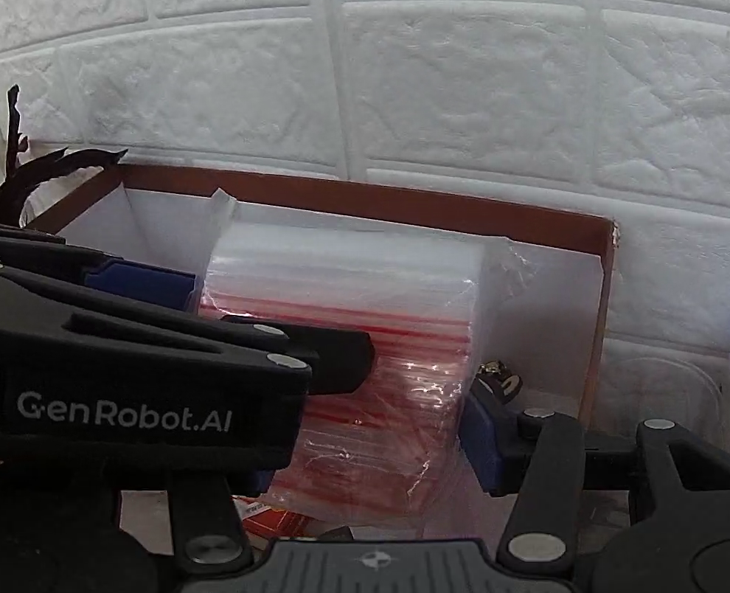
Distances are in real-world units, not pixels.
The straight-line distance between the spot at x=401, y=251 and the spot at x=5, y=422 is 110 mm.
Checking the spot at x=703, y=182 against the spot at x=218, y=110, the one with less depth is the spot at x=703, y=182.
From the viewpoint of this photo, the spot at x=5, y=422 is 65 mm away.
